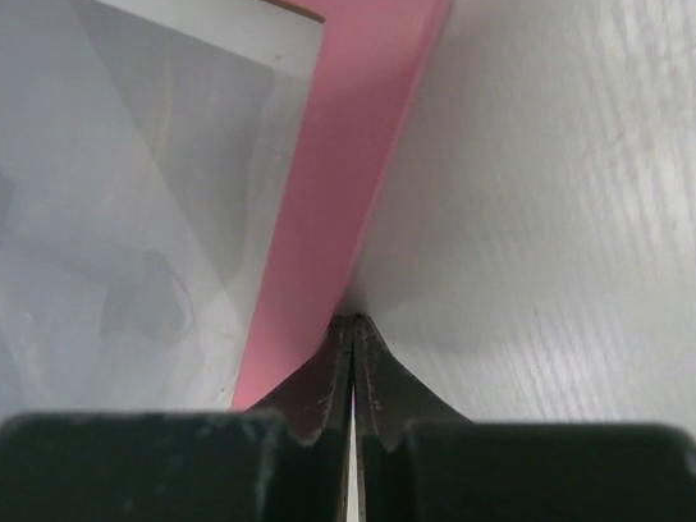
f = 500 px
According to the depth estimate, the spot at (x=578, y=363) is 0.138m from the camera.
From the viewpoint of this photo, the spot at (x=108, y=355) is 0.184m away.
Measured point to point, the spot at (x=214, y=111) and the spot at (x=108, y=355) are 0.105m apart.
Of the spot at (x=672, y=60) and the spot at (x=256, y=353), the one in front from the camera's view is the spot at (x=672, y=60).
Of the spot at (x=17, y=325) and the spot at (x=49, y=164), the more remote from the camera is the spot at (x=17, y=325).
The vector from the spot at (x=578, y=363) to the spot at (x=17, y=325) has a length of 0.199m.
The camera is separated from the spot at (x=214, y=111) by 0.132m.
